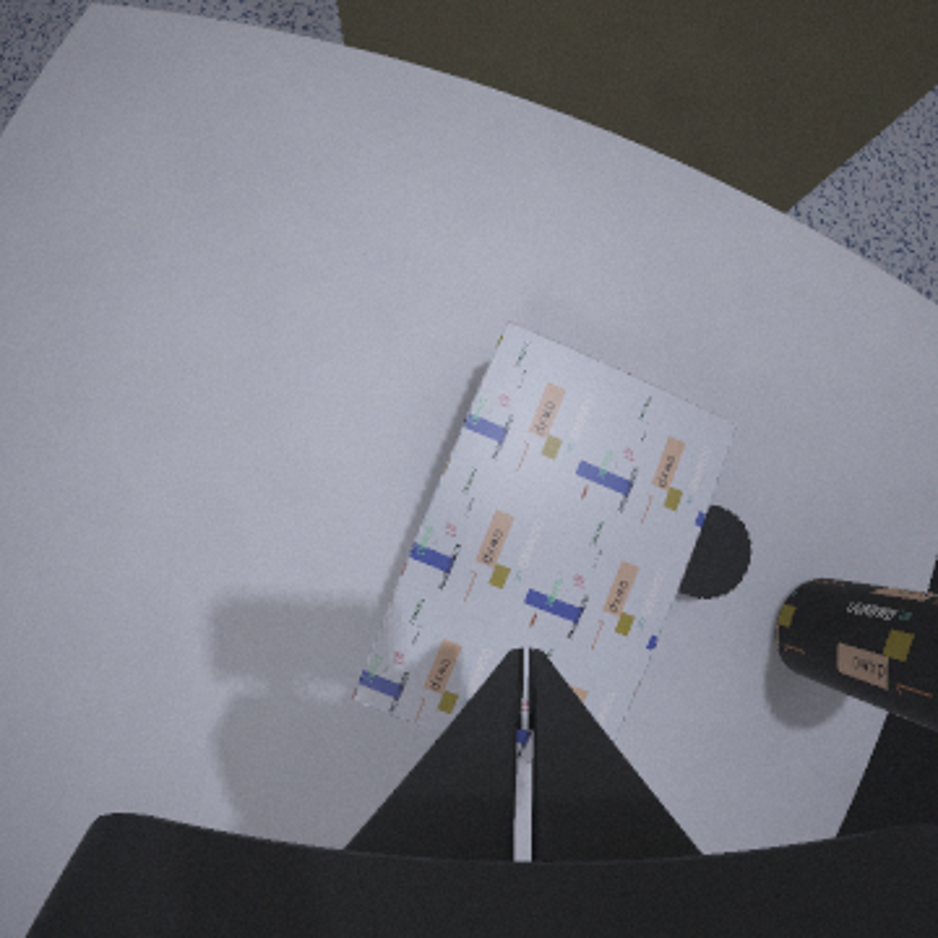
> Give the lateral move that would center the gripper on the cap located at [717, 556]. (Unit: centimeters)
Roughly 8.7 cm right.
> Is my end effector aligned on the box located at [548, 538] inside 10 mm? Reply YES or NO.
NO
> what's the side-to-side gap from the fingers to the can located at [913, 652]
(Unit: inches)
About 5.6 in right.
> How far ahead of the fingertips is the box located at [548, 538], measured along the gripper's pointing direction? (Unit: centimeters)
About 9.7 cm, forward only.
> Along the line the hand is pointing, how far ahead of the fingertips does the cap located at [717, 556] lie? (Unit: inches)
Around 5.5 in to go.
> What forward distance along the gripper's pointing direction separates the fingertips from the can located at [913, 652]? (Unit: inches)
2.1 in more.
